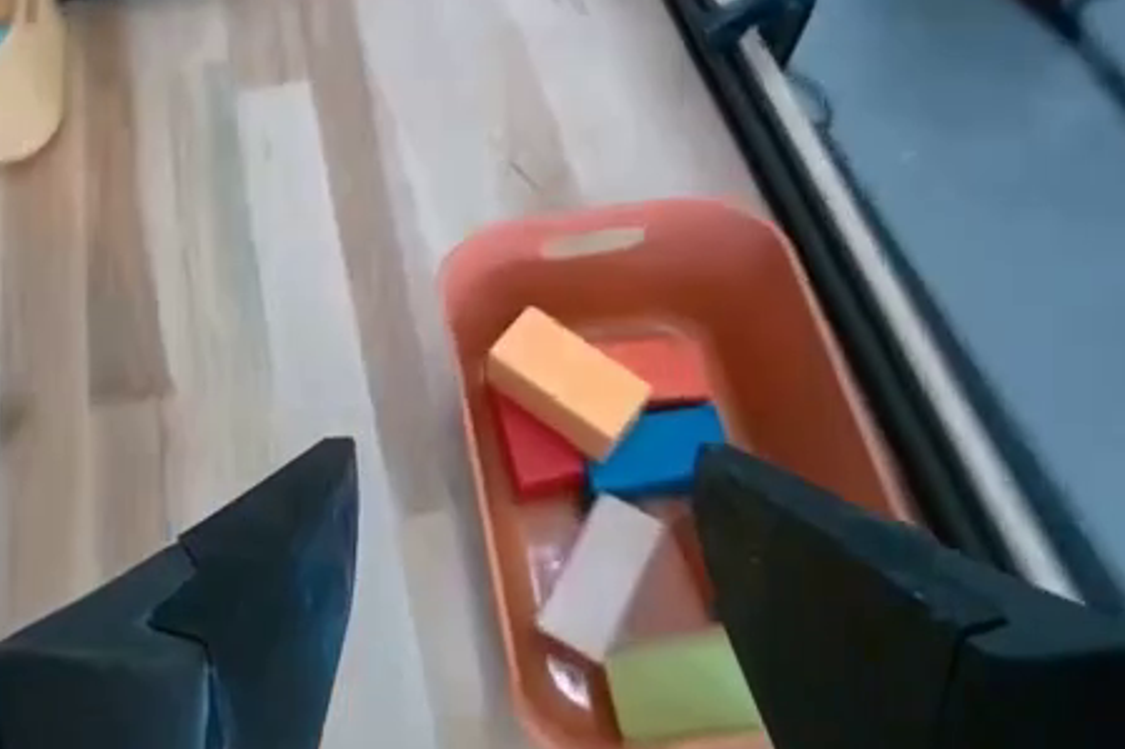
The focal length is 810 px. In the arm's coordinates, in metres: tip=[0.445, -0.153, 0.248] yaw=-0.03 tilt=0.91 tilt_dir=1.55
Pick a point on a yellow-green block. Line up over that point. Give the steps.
Yellow-green block: pixel (680, 692)
Where the gripper would land: (489, 707)
Error right in the picture ≈ 0.066 m
Error up in the picture ≈ -0.001 m
Picture right, in the arm's axes = (cos(yaw), sin(yaw)) = (cos(-0.03), sin(-0.03)) = (1.000, -0.030)
Picture up, in the arm's axes = (-sin(yaw), cos(yaw)) = (0.030, 1.000)
Move = error right × picture right + error up × picture up = 0.066 × (1.000, -0.030) + (-0.001) × (0.030, 1.000) = (0.066, -0.003) m
New position = tip + move = (0.445, -0.153) + (0.066, -0.003) = (0.511, -0.156) m
Distance to move = √(0.066² + (-0.003)²) = 0.066 m
Lined up already (within 0.02 m)? 0.066 ≥ 0.02, so no
